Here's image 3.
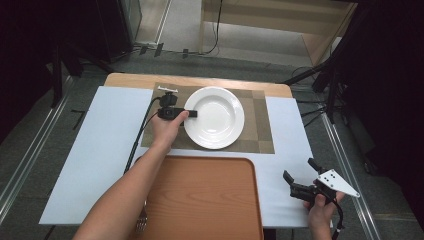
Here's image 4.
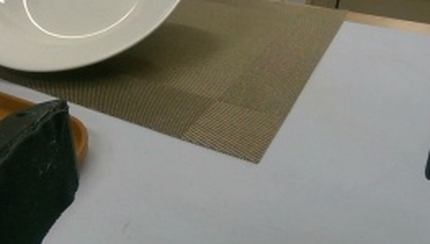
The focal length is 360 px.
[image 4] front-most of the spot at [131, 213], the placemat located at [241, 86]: spot at [131, 213]
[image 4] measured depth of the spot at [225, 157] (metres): 0.212
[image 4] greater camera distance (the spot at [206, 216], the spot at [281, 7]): spot at [281, 7]
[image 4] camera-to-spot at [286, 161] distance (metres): 0.208
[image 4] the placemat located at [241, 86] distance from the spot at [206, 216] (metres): 0.130
